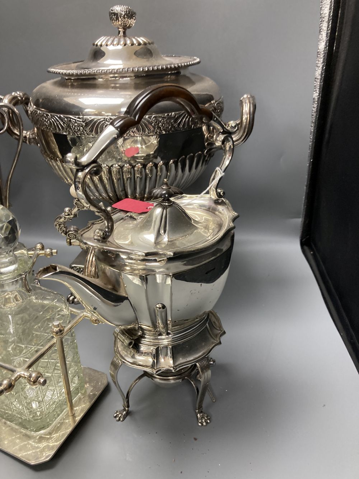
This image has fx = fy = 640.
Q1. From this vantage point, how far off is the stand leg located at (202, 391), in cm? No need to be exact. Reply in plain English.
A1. It's about 64 cm away.

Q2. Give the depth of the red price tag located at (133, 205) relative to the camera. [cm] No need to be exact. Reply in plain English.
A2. Close to 63 cm.

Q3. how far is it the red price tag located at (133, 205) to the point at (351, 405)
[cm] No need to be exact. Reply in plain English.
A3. They're about 31 cm apart.

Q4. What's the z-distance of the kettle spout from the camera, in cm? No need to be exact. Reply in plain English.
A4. Depth: 56 cm.

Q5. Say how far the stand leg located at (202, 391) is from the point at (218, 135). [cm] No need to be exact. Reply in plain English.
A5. I'd say 26 cm.

